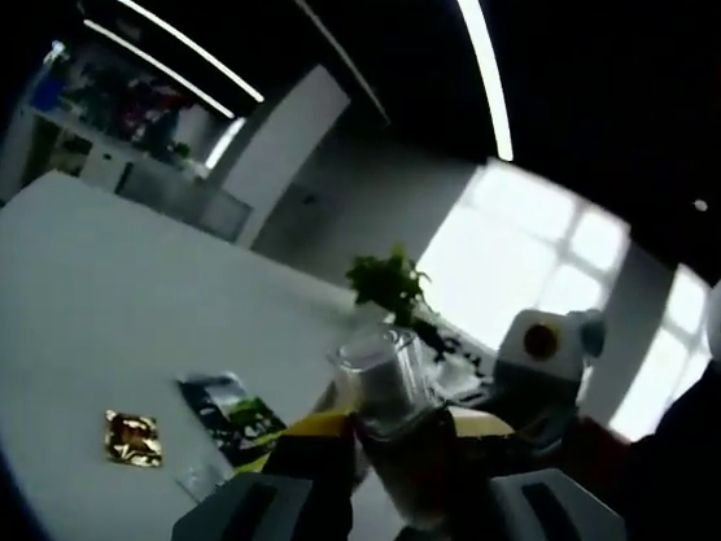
<question>Let me check the distance from the surface at (477, 408) to the surface at (475, 422).</question>
<answer>about 0.09 m</answer>
<question>Let me check the distance from the surface at (550, 397) to the surface at (584, 252).</question>
<answer>about 2.51 m</answer>
<question>Let me check the distance from the surface at (330, 183) to the surface at (409, 149).</question>
<answer>about 1.01 m</answer>
<question>Range to the surface at (493, 276)?</question>
<answer>about 2.18 m</answer>
